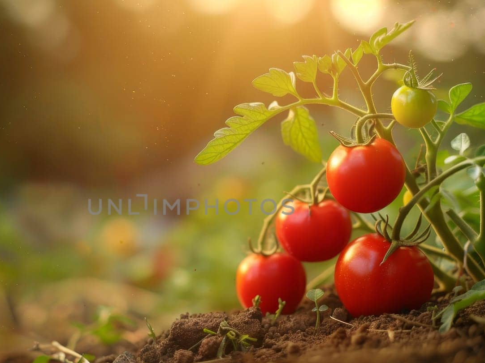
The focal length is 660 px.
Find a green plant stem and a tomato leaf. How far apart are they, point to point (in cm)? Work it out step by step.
Green plant stem: at (435, 220), depth: about 43.4 cm
Tomato leaf: at (236, 130), depth: about 43.2 cm
Difference across the image: about 14.3 cm
Depth difference = 43.4 - 43.2 = 0.2 cm
Total distance = sqrt(difference across the image^2 + depth difference^2) = sqrt(14.3^2 + 0.2^2) = 14.3 cm
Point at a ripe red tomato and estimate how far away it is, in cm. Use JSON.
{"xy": [380, 278], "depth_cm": 42.5}
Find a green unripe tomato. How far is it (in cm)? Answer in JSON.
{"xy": [413, 106], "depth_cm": 38.6}
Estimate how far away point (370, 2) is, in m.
0.61
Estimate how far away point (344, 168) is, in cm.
41.5
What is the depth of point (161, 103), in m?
0.60
